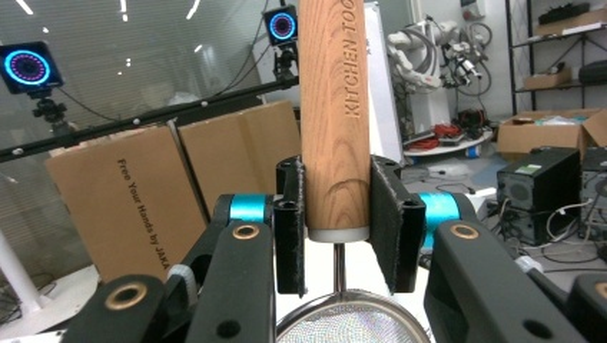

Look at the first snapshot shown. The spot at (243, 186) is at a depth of 211cm.
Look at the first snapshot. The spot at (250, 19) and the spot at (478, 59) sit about 213cm from each other.
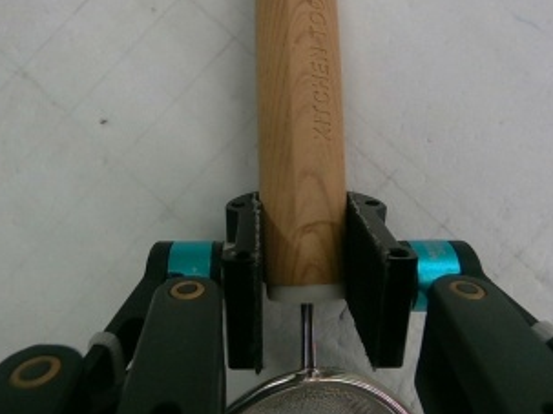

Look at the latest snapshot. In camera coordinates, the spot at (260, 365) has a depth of 7cm.
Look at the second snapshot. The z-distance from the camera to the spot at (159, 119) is 11cm.
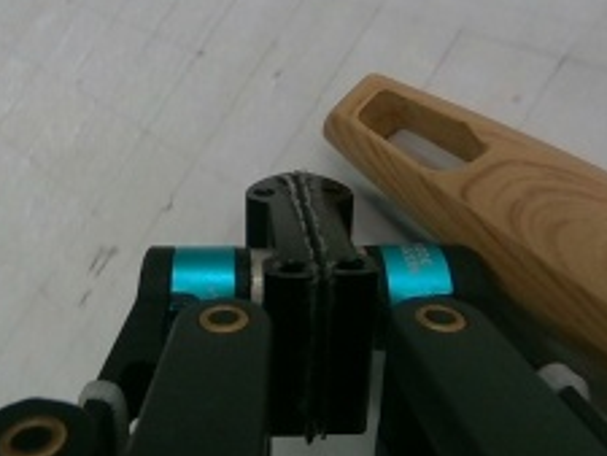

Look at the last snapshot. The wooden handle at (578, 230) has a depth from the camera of 8cm.
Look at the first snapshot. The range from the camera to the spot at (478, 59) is 289cm.
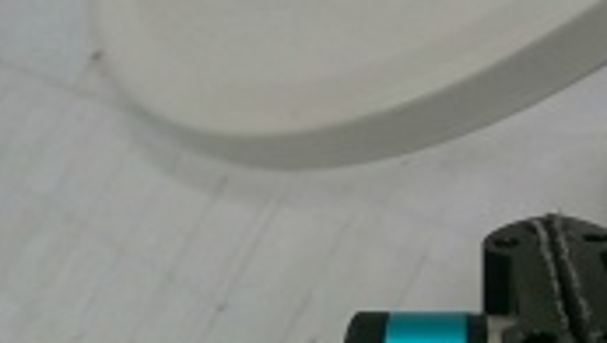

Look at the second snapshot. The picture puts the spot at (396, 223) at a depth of 11cm.
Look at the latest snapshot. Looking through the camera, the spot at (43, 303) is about 19cm away.
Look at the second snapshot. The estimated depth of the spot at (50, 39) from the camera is 11cm.
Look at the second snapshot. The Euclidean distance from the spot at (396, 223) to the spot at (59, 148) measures 10cm.
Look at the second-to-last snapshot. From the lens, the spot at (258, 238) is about 10cm away.
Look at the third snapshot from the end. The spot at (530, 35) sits 11cm from the camera.
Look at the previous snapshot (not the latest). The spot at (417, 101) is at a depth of 10cm.
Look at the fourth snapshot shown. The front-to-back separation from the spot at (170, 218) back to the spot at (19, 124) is 7cm.
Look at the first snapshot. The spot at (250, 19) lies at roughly 263cm from the camera.
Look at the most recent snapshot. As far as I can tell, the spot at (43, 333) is 18cm from the camera.
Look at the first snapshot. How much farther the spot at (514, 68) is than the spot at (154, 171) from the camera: 89cm.
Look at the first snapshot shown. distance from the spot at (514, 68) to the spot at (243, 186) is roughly 257cm
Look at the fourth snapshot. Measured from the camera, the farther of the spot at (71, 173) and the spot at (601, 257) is the spot at (71, 173).
